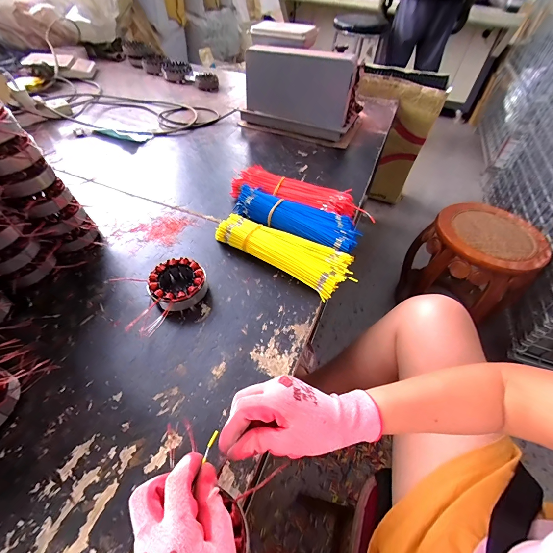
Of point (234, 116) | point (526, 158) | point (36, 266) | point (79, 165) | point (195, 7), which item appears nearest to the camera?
point (36, 266)

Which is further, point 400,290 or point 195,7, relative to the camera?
point 195,7

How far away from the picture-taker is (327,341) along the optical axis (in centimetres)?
104.4

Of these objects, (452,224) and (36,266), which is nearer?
(36,266)

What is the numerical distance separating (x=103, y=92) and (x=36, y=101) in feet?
0.88

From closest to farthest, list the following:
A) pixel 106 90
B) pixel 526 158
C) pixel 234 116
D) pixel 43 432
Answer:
1. pixel 43 432
2. pixel 234 116
3. pixel 106 90
4. pixel 526 158

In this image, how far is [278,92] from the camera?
0.79m

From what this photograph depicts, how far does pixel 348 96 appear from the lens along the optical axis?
2.527 feet

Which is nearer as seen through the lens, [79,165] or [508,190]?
[79,165]

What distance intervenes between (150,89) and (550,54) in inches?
71.29

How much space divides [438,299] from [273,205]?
1.113 ft

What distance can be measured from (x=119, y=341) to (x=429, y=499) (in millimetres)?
475

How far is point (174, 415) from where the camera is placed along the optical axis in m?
0.36

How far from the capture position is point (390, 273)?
123.6 centimetres

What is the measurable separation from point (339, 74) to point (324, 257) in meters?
0.53

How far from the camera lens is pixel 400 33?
1662 mm

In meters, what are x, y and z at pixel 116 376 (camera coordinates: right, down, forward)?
(-0.213, 0.133, 0.388)

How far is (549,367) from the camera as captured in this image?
0.89m

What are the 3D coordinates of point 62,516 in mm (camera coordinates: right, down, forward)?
(-215, 240, 292)

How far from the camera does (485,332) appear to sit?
3.347 ft

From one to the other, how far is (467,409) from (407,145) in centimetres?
121.8

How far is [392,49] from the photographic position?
1.80 m

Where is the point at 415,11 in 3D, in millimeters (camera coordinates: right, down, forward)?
(715, -1363, 1499)
